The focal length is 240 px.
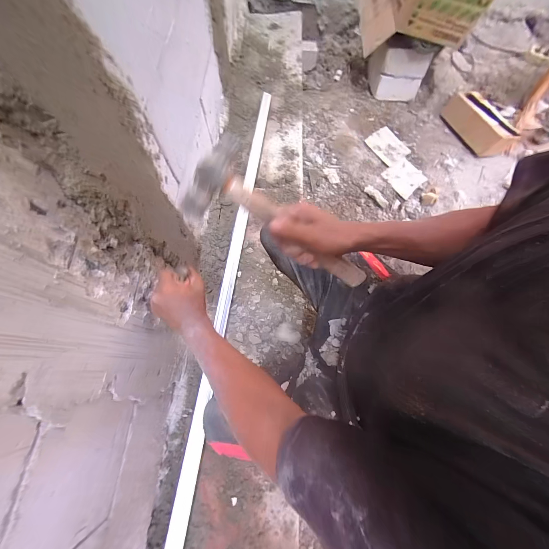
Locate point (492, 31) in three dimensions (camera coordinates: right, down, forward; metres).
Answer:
(1.115, -1.244, 1.250)

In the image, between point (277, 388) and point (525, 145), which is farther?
point (525, 145)

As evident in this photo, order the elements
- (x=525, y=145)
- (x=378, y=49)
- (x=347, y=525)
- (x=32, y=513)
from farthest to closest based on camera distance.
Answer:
(x=525, y=145), (x=378, y=49), (x=32, y=513), (x=347, y=525)

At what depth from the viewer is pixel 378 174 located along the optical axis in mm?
1044

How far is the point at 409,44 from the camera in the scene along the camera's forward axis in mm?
955

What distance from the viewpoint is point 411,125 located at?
1.135 meters

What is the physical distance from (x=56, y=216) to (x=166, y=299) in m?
0.184

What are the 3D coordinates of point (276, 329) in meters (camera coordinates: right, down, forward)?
(0.006, 0.162, 0.716)

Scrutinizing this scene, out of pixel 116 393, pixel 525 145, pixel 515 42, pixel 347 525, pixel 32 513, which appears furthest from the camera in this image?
pixel 515 42

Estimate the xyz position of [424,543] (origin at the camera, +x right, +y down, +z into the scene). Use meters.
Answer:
(0.083, 0.149, 0.135)

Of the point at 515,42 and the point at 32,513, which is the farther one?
the point at 515,42

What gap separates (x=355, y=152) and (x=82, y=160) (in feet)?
3.449

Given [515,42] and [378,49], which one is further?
[515,42]

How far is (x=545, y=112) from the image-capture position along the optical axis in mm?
1172

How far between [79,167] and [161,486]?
0.693m

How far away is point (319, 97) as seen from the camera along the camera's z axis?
46.39 inches

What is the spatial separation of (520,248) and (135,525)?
81.5 cm

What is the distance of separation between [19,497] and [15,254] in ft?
0.804

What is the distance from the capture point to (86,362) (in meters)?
0.316

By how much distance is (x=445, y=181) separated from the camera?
105.7 centimetres

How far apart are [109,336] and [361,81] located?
4.910ft

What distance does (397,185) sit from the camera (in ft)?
3.428

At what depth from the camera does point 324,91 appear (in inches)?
48.63
